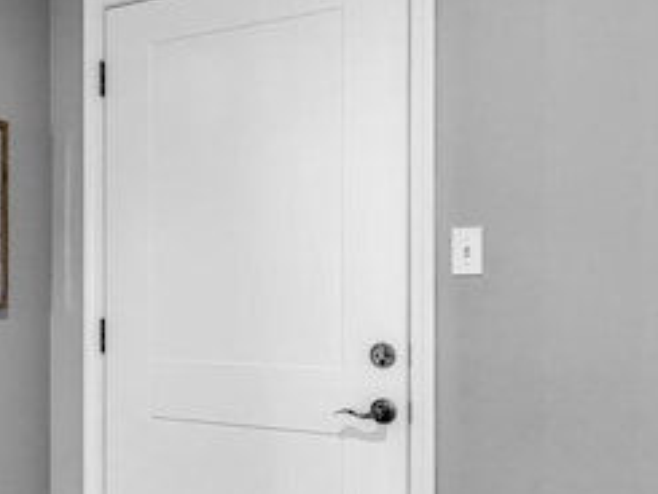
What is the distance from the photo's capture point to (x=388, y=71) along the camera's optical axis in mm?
2485

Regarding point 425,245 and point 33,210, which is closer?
point 425,245

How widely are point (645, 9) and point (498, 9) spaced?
31 centimetres

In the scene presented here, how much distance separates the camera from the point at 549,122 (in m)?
2.32

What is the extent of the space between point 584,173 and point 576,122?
0.38ft

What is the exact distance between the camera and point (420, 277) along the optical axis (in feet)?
7.90

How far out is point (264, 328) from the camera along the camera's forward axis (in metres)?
2.60

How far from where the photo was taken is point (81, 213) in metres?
2.85

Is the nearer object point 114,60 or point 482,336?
point 482,336

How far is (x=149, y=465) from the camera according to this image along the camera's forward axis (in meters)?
2.73

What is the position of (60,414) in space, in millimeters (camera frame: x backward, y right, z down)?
(-2861, -838, 526)

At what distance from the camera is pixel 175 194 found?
2711mm

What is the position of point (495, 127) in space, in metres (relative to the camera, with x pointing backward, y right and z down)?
(-2.36, 0.37, -0.27)

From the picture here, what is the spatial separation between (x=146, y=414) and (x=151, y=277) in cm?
41

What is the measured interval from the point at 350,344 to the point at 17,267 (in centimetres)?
105

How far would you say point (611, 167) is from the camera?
89.2 inches

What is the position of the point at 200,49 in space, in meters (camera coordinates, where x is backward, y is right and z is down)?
(-2.71, -0.37, -0.56)

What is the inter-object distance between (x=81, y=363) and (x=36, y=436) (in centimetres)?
27

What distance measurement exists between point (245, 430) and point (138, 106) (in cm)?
100

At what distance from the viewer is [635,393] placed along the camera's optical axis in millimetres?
2218
